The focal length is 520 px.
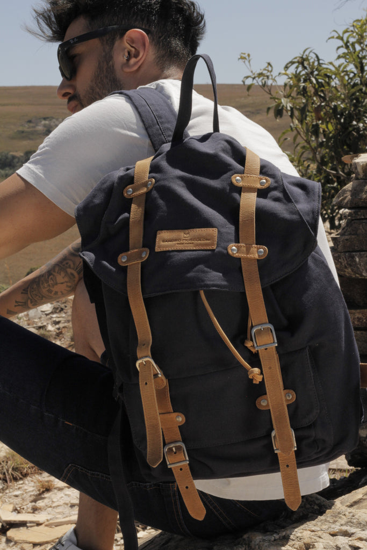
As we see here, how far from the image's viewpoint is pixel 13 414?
134 centimetres

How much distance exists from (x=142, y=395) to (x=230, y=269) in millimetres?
313

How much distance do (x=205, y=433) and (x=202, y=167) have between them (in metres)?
0.57

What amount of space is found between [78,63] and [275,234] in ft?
3.32

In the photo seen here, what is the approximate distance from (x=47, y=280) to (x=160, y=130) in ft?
2.82

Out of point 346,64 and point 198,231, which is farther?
point 346,64

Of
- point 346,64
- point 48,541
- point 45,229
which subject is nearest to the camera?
point 45,229

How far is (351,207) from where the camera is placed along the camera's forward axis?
2.24 meters

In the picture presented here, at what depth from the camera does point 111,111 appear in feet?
4.05

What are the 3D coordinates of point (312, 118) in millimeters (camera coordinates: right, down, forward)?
(1009, -1220, 4031)

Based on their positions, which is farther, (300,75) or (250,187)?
(300,75)

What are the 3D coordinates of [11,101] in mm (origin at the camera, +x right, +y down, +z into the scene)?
(-10488, -10602, 31562)

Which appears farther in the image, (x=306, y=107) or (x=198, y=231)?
(x=306, y=107)

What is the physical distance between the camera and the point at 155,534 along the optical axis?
1.64 meters

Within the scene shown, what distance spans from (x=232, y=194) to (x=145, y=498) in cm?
78

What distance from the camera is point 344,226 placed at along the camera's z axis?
2.24 m

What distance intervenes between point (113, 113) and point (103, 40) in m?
0.53

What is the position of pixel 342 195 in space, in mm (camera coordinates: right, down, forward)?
(723, -361, 2359)

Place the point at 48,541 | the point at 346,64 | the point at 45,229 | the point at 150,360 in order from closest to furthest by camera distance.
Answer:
the point at 150,360 < the point at 45,229 < the point at 48,541 < the point at 346,64

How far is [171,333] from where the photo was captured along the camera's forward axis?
106 centimetres

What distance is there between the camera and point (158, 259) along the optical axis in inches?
41.7

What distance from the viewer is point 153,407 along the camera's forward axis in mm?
1054

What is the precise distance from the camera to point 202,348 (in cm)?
105
